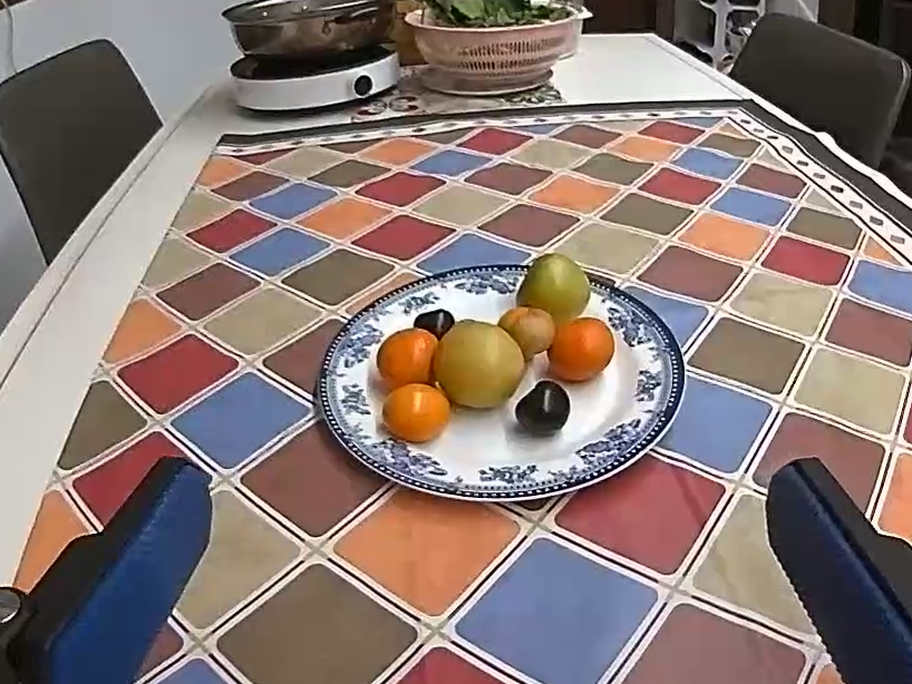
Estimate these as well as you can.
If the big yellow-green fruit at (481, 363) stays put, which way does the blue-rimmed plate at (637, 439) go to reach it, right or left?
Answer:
Left
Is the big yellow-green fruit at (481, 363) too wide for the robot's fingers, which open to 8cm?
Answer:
No
